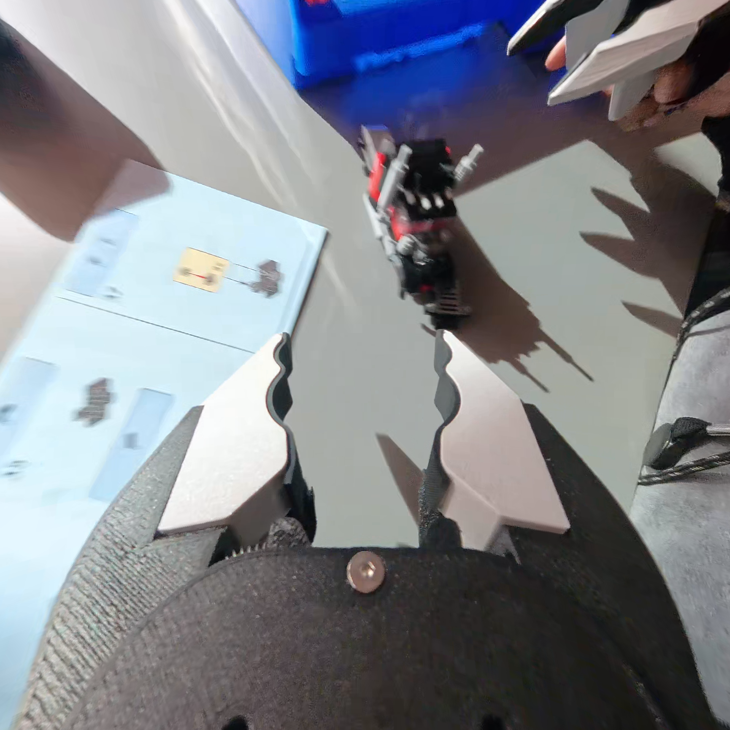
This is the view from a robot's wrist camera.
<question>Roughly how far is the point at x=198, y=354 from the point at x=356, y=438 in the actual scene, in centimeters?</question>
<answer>10.2 cm</answer>
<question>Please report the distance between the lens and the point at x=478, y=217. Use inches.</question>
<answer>9.2 in</answer>
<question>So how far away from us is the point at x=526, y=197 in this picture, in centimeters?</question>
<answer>24.8 cm</answer>
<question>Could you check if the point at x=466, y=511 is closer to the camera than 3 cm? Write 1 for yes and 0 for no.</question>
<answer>0</answer>
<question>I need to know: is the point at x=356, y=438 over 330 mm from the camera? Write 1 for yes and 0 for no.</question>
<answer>0</answer>
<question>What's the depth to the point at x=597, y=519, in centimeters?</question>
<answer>6.2 cm</answer>
